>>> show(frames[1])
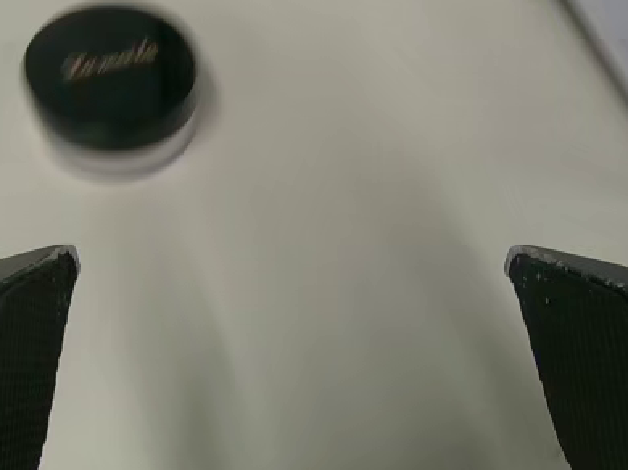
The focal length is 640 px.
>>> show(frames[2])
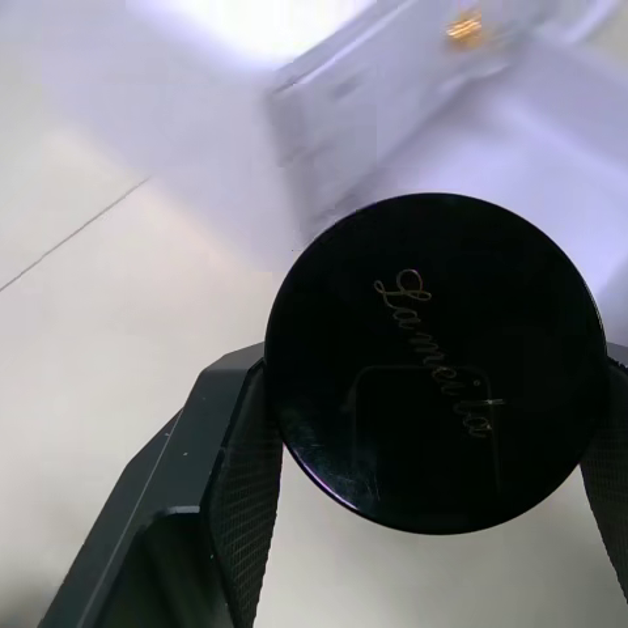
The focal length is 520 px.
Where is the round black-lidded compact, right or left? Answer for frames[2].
Right
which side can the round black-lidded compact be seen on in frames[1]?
Left
